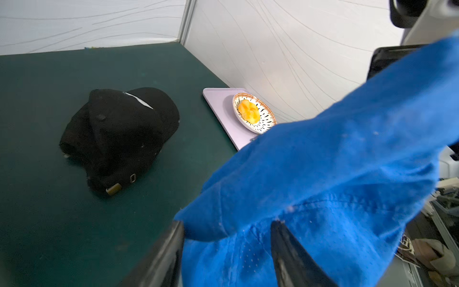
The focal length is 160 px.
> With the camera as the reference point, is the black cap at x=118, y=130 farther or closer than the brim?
Closer
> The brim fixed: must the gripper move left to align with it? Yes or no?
Yes
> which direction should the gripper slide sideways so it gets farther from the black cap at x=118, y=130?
Right
